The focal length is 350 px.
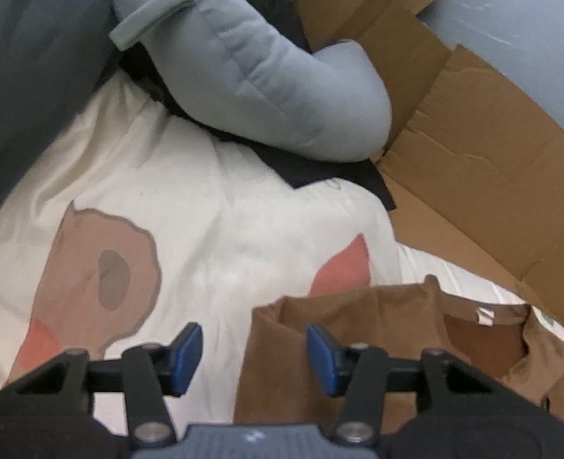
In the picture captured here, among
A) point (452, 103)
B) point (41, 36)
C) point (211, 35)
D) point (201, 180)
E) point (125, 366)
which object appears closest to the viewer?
point (125, 366)

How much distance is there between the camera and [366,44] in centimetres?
35.9

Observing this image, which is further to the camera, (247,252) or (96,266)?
(247,252)

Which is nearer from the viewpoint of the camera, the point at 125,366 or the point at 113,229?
the point at 125,366

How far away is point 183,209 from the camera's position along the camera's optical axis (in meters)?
0.206

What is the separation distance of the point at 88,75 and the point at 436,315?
12.86 inches

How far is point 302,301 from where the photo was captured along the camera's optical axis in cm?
20.2

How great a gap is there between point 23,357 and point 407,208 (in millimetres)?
446

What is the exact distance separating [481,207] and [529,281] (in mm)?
150

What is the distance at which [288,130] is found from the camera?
230 millimetres

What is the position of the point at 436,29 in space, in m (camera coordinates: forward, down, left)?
(0.350, -0.255, -0.202)

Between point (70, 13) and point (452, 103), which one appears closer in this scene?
point (70, 13)

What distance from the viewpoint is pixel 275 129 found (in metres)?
0.228

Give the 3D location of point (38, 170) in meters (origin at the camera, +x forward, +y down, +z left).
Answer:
(0.172, -0.039, 0.150)

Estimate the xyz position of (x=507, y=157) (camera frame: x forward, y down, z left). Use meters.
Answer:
(0.392, -0.103, -0.314)

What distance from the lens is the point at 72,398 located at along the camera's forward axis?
0.060m

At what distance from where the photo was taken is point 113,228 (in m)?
0.186

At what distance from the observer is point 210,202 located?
0.214m

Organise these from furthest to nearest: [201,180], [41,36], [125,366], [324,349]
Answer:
1. [201,180]
2. [41,36]
3. [324,349]
4. [125,366]

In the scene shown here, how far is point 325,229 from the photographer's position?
0.237 m

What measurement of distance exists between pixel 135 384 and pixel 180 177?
0.166 meters

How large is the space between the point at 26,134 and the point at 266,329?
0.602 feet

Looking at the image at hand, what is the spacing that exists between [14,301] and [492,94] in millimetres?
529
